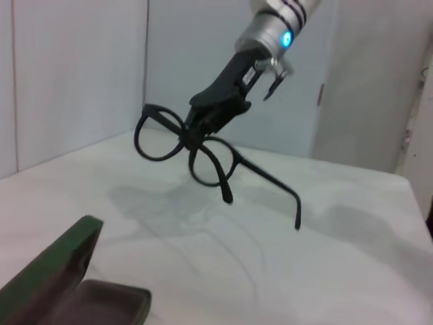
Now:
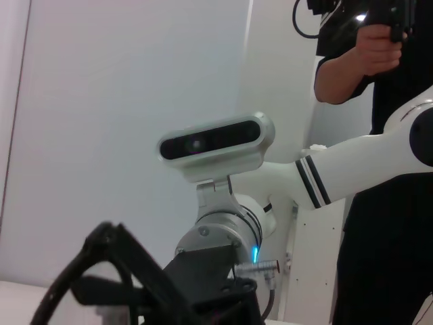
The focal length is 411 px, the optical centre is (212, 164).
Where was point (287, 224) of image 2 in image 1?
[410, 100]
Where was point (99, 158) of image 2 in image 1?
[216, 27]
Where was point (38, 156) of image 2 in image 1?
[167, 28]
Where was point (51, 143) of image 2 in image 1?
[177, 15]
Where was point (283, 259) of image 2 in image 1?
[402, 135]
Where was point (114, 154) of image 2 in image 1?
[228, 23]
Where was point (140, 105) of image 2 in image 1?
out of view
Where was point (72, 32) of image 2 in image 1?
out of view
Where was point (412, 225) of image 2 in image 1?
out of view
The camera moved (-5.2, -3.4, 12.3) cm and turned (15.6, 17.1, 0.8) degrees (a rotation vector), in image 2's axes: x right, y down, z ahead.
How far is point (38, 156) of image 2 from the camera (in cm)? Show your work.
Match in image 1: (167, 28)
Lens distortion: small
Without the rotation = (167, 28) rotated by (-15.6, -17.1, -0.8) degrees = (39, 141)
Parallax in y = 141 − 156 = -15 px
Pixels from centre = 141 − 164 = -23 px
Depth = (focal length × move down − pixels from centre × move ahead) ÷ parallax = (411 × (-3.4) − (-23) × 12.3) ÷ (-15) = (-1397.4 − (-282.9)) ÷ (-15) = -1114.5 ÷ (-15) = 74.3 cm
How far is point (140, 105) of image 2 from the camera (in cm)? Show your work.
Match in image 1: out of view, so can't triangulate
Depth by eye ≈ 75.2 cm
